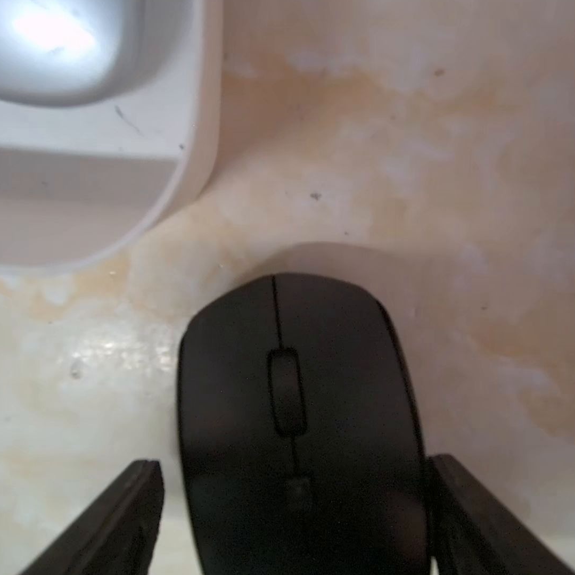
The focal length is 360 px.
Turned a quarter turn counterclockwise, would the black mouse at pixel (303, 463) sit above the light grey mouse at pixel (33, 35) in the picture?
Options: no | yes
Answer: yes
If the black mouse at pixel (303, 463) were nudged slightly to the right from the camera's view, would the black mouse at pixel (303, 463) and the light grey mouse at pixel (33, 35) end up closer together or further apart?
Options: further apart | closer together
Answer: further apart
